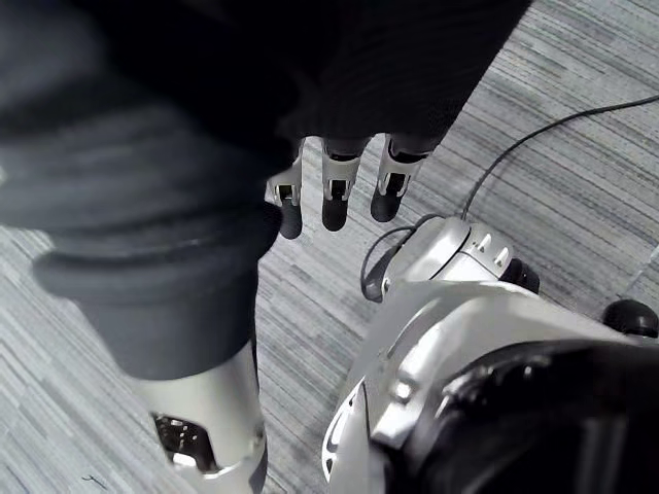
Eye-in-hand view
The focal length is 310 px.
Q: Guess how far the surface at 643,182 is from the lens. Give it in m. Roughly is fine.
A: Close to 0.46 meters.
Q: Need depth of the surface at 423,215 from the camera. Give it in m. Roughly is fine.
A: That's 0.55 meters.
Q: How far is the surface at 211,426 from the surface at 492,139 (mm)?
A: The distance is about 589 millimeters.
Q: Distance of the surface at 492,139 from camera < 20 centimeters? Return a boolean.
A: false
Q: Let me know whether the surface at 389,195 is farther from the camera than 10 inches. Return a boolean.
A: false
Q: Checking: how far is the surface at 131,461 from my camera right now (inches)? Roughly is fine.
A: 31 inches or so.
